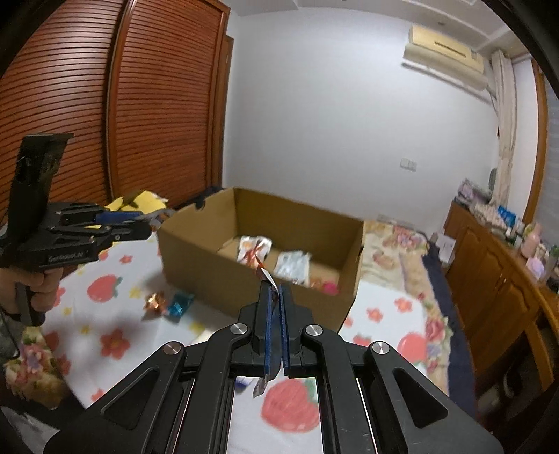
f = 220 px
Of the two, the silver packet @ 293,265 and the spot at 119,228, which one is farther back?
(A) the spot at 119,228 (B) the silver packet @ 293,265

B

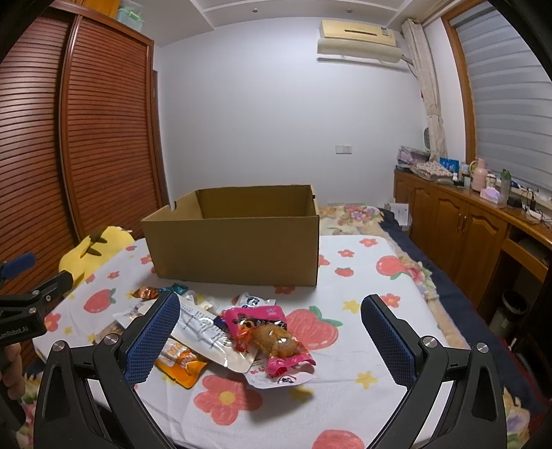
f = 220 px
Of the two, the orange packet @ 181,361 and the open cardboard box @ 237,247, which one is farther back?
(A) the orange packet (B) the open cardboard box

B

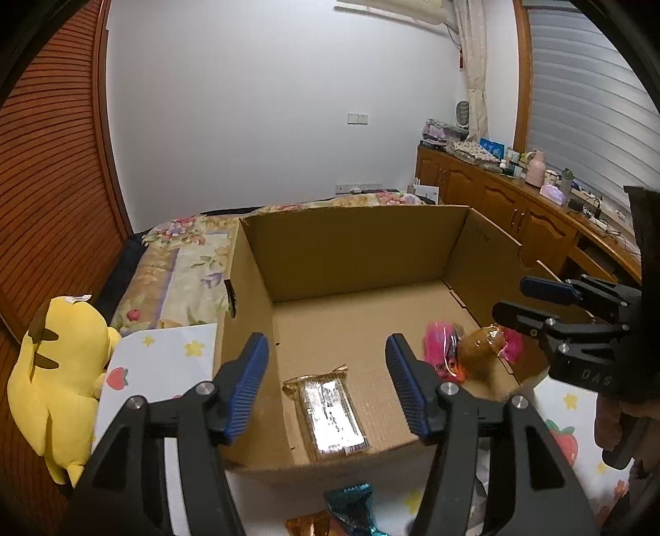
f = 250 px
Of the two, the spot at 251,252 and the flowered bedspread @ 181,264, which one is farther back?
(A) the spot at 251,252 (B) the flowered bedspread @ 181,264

B

